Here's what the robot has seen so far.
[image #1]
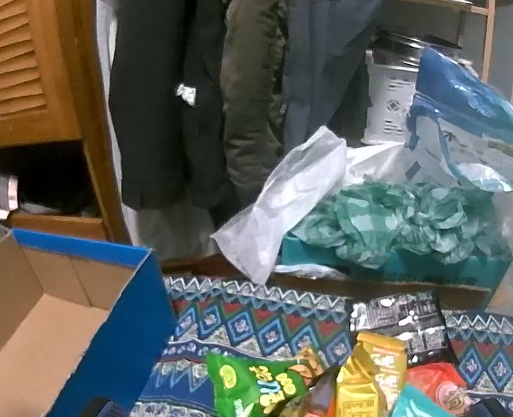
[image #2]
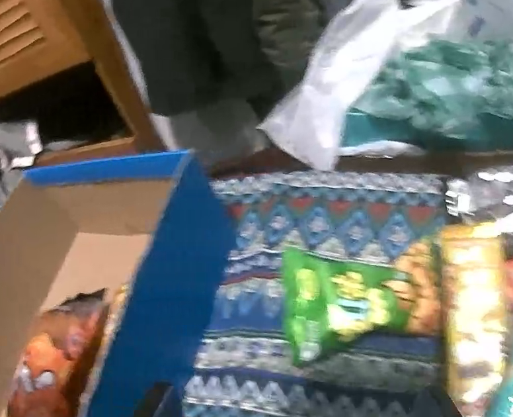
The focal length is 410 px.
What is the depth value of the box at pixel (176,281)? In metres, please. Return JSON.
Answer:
{"value_m": 0.277}
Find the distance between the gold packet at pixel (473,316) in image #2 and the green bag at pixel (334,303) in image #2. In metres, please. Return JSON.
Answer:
{"value_m": 0.089}
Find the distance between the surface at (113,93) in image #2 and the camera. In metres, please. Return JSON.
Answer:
{"value_m": 0.750}
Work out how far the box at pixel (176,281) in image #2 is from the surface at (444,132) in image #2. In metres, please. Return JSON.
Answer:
{"value_m": 0.291}
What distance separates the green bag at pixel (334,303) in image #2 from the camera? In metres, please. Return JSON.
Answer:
{"value_m": 0.249}
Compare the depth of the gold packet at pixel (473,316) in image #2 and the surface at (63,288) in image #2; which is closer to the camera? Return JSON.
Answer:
{"value": "gold packet at pixel (473,316) in image #2"}
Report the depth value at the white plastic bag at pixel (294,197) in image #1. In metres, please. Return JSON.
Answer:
{"value_m": 0.578}
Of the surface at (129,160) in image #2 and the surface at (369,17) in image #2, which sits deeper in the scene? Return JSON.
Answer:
{"value": "surface at (369,17) in image #2"}
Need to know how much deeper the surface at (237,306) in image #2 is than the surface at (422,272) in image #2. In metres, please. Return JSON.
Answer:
{"value_m": 0.061}
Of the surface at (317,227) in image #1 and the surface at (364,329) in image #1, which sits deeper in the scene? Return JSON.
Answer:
{"value": "surface at (317,227) in image #1"}
